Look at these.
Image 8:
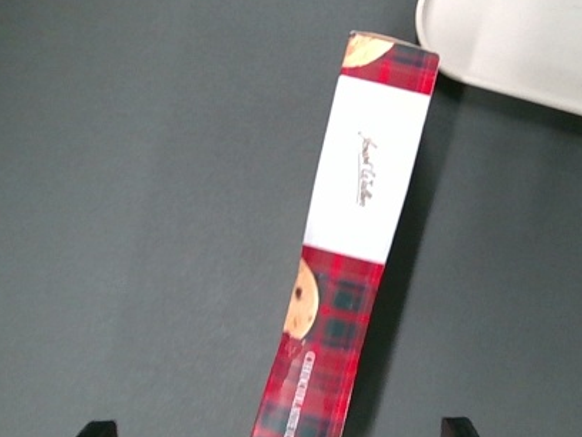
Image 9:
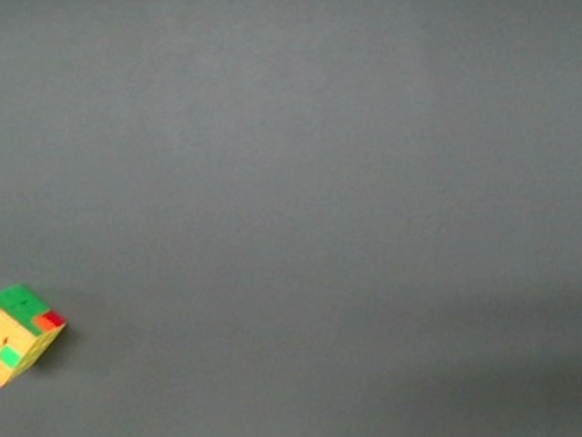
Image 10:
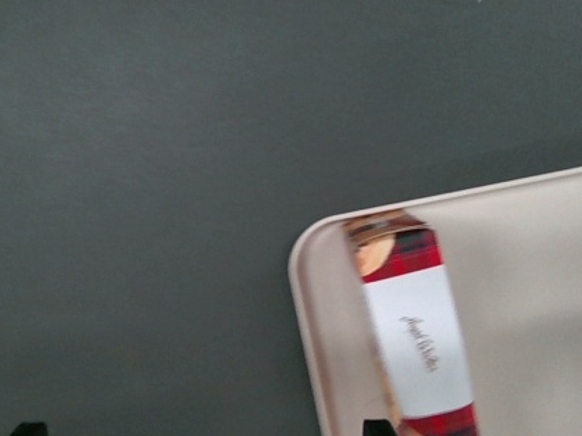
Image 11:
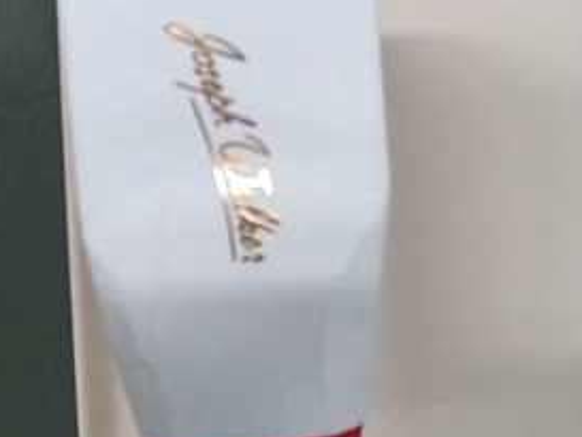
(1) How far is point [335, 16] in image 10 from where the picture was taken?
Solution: ~328 millimeters
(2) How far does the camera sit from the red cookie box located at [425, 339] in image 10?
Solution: ~257 millimeters
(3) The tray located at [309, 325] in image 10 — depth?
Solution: ~342 millimeters
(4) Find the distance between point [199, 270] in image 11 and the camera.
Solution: ~104 millimeters
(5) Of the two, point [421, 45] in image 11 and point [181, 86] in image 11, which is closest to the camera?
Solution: point [181, 86] in image 11
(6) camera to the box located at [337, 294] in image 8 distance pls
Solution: ~231 millimeters
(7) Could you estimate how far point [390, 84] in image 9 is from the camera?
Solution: ~551 millimeters
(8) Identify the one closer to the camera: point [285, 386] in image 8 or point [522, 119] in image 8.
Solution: point [285, 386] in image 8
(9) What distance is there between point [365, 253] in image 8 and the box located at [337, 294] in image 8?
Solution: ~21 millimeters
